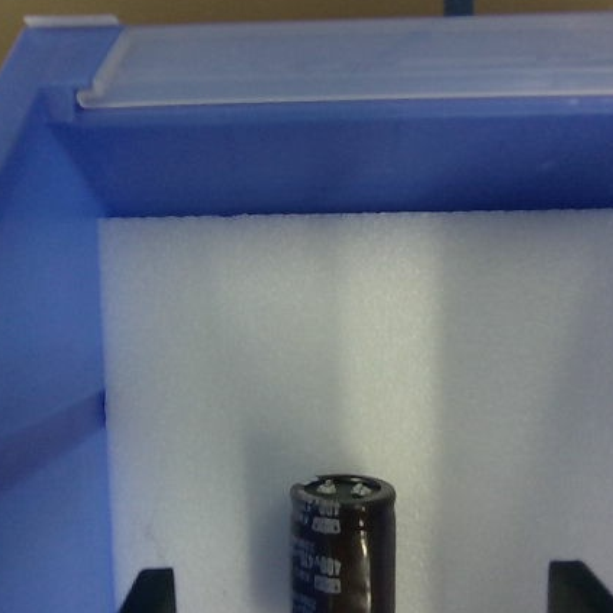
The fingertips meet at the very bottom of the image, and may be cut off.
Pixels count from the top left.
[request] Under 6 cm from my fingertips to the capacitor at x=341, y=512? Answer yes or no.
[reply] Yes.
